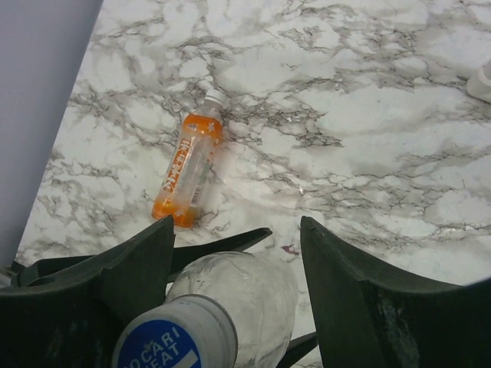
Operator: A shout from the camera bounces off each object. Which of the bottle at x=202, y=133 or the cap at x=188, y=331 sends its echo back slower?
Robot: the bottle
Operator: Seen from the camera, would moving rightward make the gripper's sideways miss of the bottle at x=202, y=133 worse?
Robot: yes
